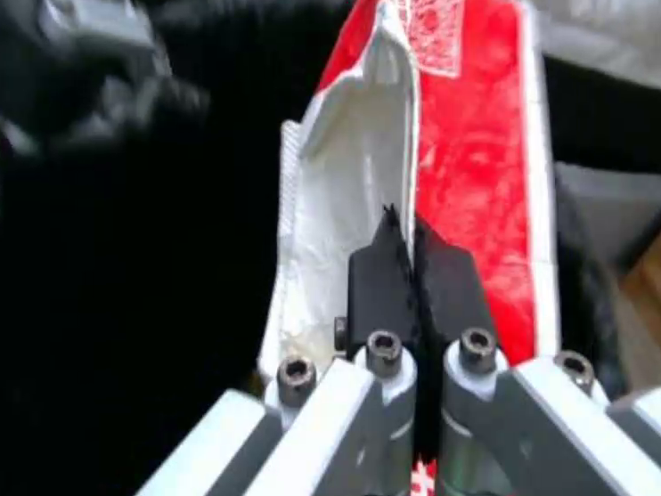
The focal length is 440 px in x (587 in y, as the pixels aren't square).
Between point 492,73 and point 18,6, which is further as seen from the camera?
point 492,73

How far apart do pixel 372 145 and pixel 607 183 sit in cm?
76.4

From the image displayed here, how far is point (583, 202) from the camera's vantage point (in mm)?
720

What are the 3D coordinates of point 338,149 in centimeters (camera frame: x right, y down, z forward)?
(0.3, -2.7, 15.5)

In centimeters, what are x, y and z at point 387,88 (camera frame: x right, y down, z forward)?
(1.8, -3.8, 13.7)

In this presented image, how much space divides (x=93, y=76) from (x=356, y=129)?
3.76 inches

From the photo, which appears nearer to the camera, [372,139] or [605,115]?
[372,139]

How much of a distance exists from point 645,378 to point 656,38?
17.81 inches

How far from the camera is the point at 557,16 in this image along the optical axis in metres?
0.548

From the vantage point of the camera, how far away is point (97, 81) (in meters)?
0.163

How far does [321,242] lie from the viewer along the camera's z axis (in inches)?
6.25

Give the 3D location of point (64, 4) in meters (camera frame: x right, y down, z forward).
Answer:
(-0.085, -0.058, 0.144)

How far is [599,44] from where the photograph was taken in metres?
0.581

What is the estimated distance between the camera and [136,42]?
0.169 m

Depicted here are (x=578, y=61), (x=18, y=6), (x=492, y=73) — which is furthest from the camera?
(x=578, y=61)

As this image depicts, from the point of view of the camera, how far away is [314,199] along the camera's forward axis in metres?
0.161

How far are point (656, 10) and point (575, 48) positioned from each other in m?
0.107

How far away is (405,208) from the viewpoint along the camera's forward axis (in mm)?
130

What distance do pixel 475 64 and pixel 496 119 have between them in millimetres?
20

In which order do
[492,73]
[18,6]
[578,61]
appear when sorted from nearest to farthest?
[18,6]
[492,73]
[578,61]

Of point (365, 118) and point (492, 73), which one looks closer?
point (365, 118)

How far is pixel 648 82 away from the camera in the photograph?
2.065ft

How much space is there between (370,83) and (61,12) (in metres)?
0.098
